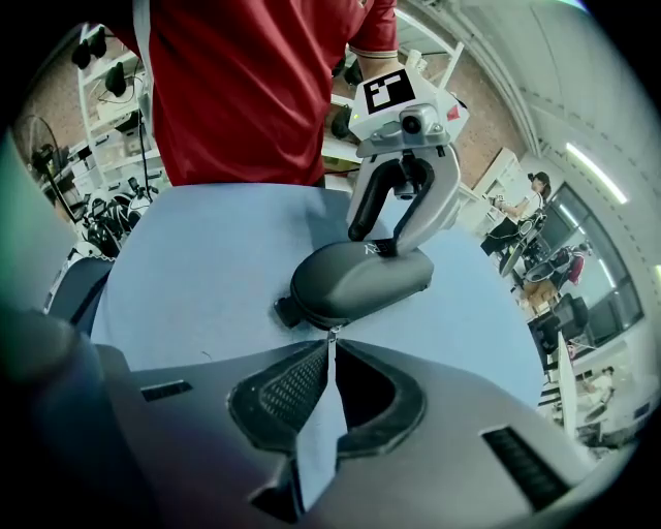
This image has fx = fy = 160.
[request] Distance between point [327, 197] and point [249, 294] please
A) 213 mm B) 119 mm
[reply] A
[request] At what distance from the camera does point [285, 340] appear?
A) 120 mm B) 84 mm
[reply] A
[request] Give me the depth of point [249, 294].
A) 68 mm B) 271 mm C) 135 mm D) 34 mm
[reply] C
[request] From the camera, how far is point [468, 197]?
A) 2327 mm B) 632 mm C) 4463 mm D) 1213 mm
[reply] A
[request] how far between point [469, 275] and point [227, 296]
A) 92 mm B) 150 mm C) 246 mm D) 402 mm
[reply] D
[request] What distance separates point [327, 197] from the camera?
A) 412 mm B) 270 mm C) 178 mm
[reply] B
